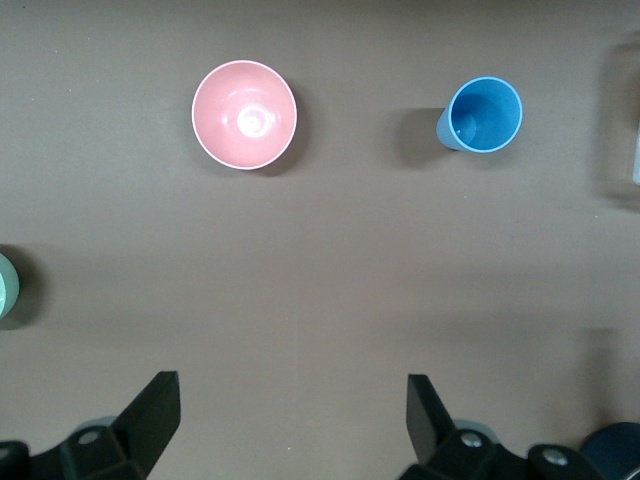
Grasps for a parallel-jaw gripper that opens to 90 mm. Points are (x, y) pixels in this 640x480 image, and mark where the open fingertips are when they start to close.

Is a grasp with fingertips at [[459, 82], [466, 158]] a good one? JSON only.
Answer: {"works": true}

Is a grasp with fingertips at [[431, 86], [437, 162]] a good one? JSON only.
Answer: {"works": false, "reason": "slips"}

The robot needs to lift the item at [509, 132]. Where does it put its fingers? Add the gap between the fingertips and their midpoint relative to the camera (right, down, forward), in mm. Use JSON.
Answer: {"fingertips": [[464, 81], [473, 157]], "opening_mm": 90, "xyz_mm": [175, -146, 460]}

